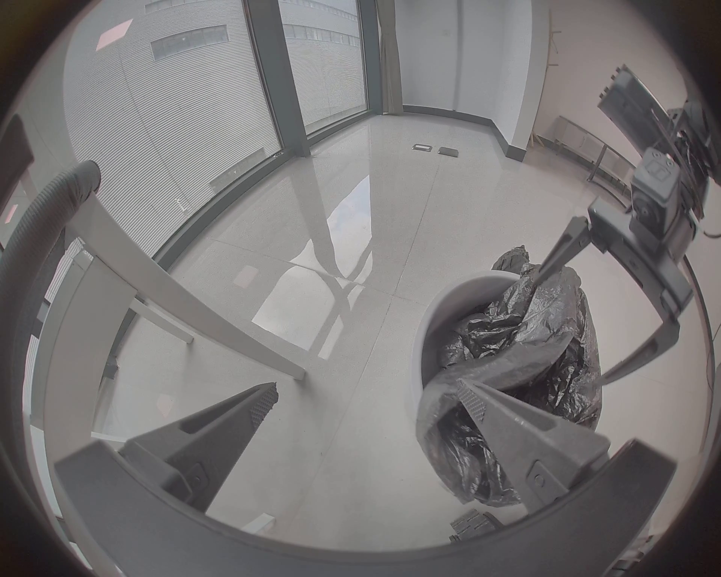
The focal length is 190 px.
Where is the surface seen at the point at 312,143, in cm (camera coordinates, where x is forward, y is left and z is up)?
(116.8, 35.7, 104.2)

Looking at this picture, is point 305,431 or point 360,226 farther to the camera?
point 360,226

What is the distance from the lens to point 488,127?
152.9 cm

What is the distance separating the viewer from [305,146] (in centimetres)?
102.6

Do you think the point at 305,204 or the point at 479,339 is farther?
the point at 305,204

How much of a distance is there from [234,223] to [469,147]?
5.018 feet

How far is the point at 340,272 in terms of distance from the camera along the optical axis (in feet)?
1.733

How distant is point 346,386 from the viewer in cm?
36.8

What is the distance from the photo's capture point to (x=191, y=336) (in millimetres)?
436

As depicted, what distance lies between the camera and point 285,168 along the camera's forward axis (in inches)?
39.41

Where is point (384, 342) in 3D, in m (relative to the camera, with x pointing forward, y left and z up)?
(0.413, -0.049, -0.116)

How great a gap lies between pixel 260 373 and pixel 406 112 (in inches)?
111.61

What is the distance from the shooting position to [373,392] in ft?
1.170

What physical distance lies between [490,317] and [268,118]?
1.432m

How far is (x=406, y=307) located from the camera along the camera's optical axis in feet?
1.496

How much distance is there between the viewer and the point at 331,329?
0.439m

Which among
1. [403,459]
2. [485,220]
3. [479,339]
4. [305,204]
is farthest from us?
[305,204]

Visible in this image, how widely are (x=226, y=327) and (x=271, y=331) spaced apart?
0.282 m

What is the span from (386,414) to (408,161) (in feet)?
3.627

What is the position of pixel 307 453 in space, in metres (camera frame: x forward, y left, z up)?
(0.296, 0.105, -0.319)

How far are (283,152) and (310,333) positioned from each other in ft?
3.829

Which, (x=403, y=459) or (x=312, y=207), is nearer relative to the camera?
(x=403, y=459)

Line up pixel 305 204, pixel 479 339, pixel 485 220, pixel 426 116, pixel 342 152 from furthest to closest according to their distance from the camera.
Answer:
pixel 426 116, pixel 342 152, pixel 305 204, pixel 485 220, pixel 479 339
